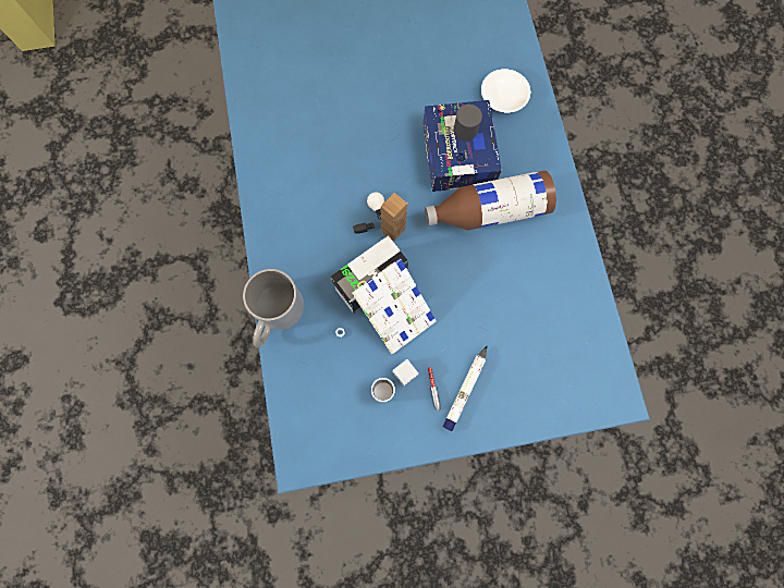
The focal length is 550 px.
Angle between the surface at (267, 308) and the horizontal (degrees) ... 0
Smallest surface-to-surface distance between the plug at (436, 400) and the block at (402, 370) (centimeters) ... 1.6
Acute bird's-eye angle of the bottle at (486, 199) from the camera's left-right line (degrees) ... 12
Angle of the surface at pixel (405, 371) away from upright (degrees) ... 90
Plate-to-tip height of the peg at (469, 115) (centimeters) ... 4.2
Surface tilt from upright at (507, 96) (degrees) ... 90
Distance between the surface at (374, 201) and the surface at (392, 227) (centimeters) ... 7.5
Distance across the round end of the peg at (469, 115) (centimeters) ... 3.9
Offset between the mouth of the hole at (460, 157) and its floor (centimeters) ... 0.8
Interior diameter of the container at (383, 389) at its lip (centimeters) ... 3.1
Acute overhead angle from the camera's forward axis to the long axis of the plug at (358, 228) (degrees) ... 74
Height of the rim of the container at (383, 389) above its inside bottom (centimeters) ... 3.9
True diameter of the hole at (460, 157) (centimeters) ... 1.5
